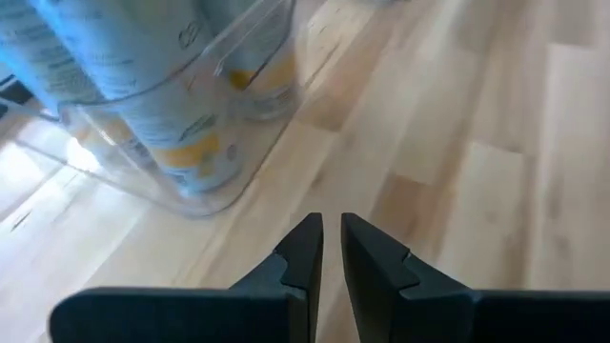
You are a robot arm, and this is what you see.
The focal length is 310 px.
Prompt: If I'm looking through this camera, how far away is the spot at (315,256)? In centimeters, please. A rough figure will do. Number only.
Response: 7

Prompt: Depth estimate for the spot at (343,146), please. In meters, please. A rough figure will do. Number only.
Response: 0.22

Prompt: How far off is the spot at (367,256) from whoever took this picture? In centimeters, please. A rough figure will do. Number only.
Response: 7

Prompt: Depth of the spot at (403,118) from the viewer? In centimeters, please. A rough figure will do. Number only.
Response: 23

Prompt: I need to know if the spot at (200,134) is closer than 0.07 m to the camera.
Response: no

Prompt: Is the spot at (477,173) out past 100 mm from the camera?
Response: yes

